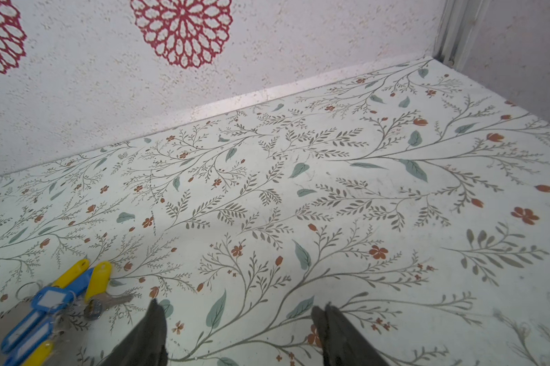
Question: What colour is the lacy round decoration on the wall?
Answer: Red.

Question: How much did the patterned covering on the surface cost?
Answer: Can't tell from the photo.

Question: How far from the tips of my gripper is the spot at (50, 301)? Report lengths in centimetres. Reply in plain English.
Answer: The fingertips are 24.0 centimetres from the spot at (50, 301).

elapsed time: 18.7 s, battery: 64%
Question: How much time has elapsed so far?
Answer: 18.7 seconds have elapsed.

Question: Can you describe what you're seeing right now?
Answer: I see a pale surface covered in a leaf-and-flower print, with a blue and yellow tool-like object at the lower left, dark gripper tips at the bottom edge, and a light wall with round lacy decorations behind.

